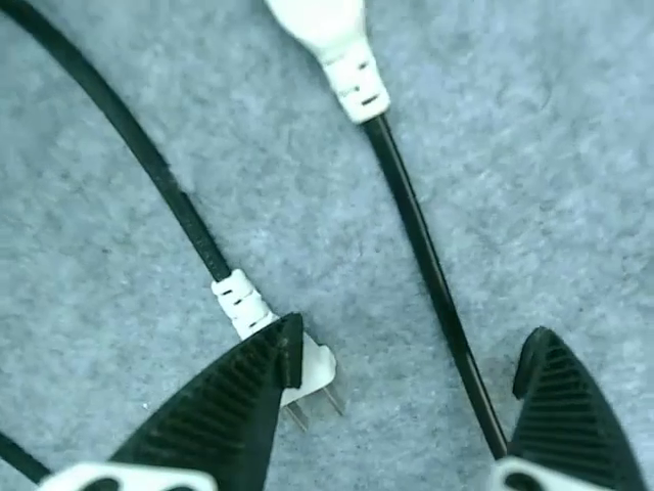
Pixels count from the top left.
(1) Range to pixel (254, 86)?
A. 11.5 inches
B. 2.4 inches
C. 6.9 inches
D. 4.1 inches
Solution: D
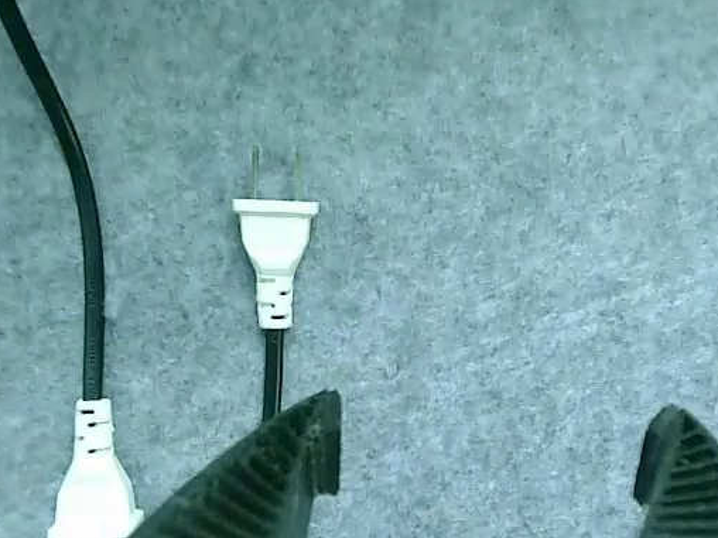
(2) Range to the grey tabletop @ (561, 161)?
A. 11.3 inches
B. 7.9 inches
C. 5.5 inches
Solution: B
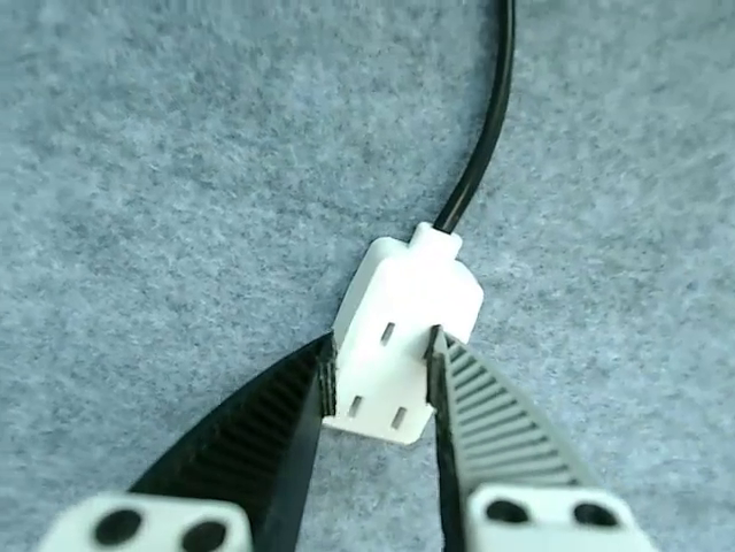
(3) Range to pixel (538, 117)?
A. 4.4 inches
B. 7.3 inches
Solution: A
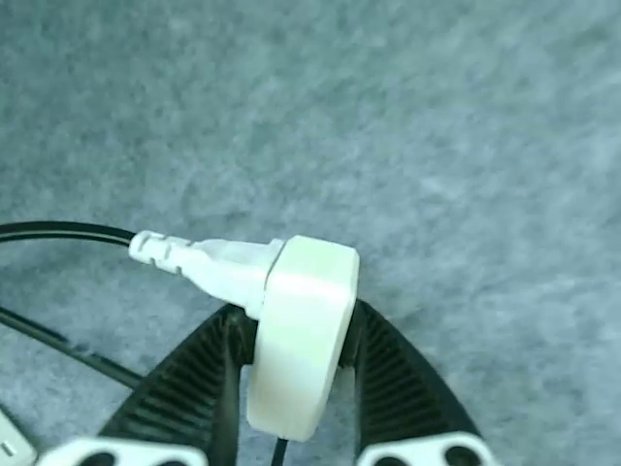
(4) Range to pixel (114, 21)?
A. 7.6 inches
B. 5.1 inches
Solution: B
